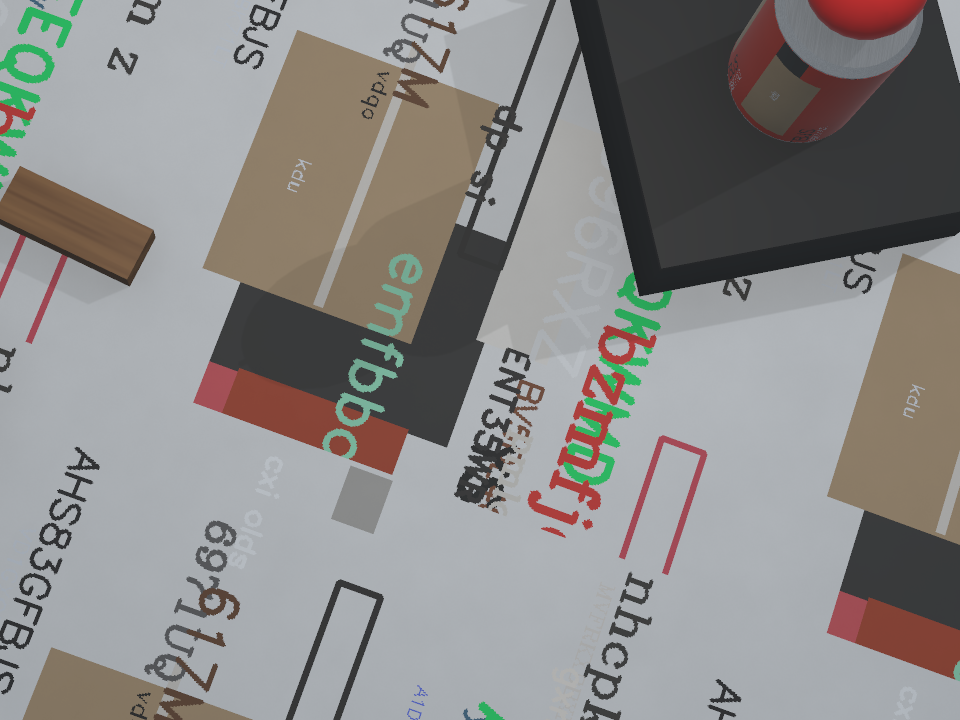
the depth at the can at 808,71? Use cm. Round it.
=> 91
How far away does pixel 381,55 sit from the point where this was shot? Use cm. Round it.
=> 106
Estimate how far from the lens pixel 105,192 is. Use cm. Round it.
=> 103
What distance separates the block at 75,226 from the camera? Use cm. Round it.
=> 101
